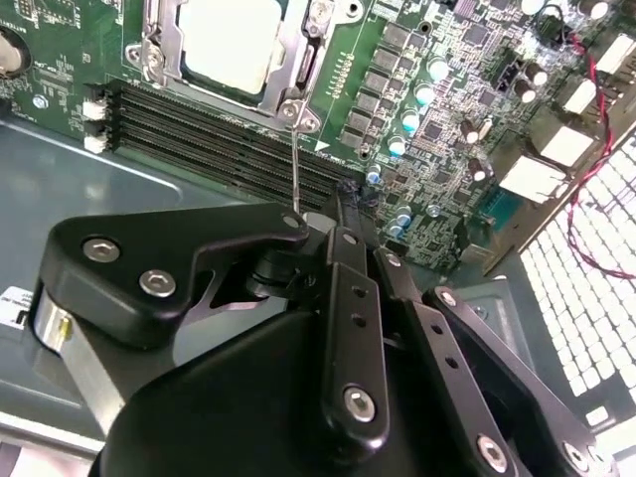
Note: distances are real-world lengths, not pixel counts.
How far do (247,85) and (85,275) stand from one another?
0.480 feet

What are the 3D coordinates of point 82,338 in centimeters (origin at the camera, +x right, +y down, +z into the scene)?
(-4.0, 1.7, 6.7)

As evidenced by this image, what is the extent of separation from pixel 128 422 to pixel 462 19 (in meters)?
0.18

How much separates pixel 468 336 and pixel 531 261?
0.318ft

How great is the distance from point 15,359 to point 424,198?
0.20 meters

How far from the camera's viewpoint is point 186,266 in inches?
3.05

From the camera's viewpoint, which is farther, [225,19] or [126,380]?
[225,19]

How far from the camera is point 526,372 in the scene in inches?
3.83

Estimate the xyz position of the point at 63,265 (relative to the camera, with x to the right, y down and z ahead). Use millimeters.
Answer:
(-43, 5, 66)

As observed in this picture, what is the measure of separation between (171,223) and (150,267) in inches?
0.64

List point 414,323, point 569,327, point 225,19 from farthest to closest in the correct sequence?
point 225,19, point 569,327, point 414,323

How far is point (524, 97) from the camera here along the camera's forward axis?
0.556 feet

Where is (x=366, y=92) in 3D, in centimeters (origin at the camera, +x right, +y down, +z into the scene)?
(2.3, -6.7, 18.5)

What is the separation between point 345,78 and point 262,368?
0.15 meters

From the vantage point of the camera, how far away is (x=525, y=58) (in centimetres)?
16.9

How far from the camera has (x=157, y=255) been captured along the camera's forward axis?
7.7 cm

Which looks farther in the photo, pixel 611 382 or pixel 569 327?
pixel 569 327

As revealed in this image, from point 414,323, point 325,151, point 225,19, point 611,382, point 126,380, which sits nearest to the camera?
point 126,380

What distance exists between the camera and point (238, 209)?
4.11 inches

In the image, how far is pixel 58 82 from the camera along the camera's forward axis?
0.690 ft

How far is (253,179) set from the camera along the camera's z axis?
0.23m

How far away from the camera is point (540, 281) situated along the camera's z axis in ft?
0.56

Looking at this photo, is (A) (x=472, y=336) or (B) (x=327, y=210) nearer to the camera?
(A) (x=472, y=336)
